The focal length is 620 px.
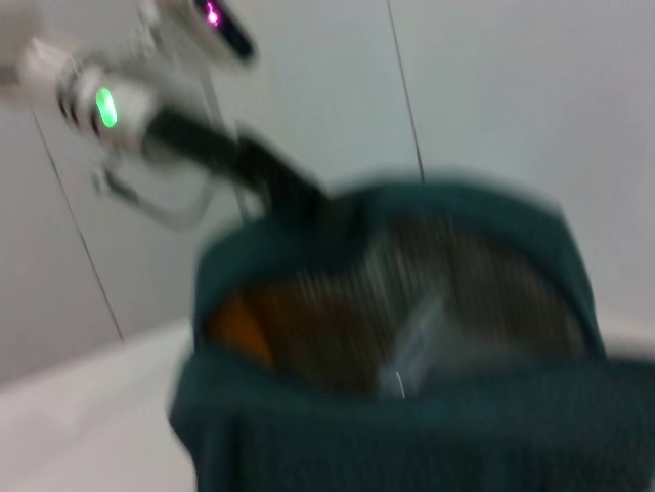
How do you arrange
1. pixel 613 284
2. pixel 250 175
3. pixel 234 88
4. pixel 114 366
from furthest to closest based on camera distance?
pixel 234 88, pixel 114 366, pixel 613 284, pixel 250 175

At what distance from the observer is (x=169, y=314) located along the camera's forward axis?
1.488m

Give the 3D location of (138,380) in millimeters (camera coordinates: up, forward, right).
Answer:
(-139, 653, -205)

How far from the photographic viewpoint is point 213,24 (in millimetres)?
419

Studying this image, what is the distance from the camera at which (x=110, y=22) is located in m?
1.282

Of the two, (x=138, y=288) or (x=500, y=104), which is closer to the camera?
(x=500, y=104)

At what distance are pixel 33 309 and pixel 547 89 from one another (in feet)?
4.099

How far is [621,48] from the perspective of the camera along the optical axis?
17.79 inches

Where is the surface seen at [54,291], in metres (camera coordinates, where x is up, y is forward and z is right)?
(-0.097, 1.400, -0.626)

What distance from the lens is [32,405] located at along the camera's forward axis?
0.641 metres

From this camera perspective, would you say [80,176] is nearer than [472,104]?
No

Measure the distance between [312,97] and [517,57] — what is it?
1.400 ft

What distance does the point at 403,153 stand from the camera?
29.67 inches

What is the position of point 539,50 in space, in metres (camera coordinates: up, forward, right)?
(0.163, 0.517, 0.170)

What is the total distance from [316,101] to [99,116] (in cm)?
54.2

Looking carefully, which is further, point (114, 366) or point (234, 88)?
point (234, 88)

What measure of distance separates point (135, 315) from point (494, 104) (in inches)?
43.92

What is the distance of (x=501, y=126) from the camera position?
58.8 centimetres

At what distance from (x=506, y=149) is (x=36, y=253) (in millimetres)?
1122

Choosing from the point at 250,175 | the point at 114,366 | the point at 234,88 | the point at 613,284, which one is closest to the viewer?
the point at 250,175

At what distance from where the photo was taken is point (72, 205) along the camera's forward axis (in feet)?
4.432

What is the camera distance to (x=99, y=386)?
0.655 m

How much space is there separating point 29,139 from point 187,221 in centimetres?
36.2
